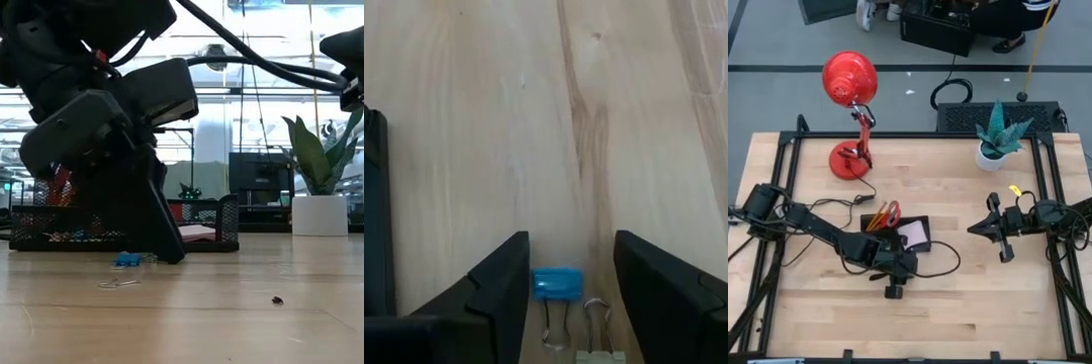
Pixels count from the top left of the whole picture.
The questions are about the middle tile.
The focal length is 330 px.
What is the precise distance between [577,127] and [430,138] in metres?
0.06

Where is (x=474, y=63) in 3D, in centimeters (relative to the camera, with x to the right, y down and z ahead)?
(-2.9, -4.8, 13.3)

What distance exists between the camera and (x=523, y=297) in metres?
0.09

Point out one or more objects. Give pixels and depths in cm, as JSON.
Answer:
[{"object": "small blue clip", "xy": [557, 281], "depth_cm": 10.4}]

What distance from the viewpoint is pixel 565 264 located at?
112mm

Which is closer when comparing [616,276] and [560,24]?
[616,276]

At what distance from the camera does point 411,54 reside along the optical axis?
0.14m

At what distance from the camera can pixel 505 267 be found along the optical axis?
77 millimetres

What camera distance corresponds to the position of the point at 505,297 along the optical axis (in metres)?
0.07

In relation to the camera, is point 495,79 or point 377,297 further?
point 495,79

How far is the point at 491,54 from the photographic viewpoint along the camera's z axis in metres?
0.13

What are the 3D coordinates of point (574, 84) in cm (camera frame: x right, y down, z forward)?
(1.1, -3.8, 12.8)

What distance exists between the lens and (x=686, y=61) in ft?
0.42

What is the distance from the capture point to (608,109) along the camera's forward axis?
12.5cm

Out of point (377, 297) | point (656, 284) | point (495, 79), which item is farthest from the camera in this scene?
point (495, 79)

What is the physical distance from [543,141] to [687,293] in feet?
0.25

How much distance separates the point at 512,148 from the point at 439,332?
0.301ft
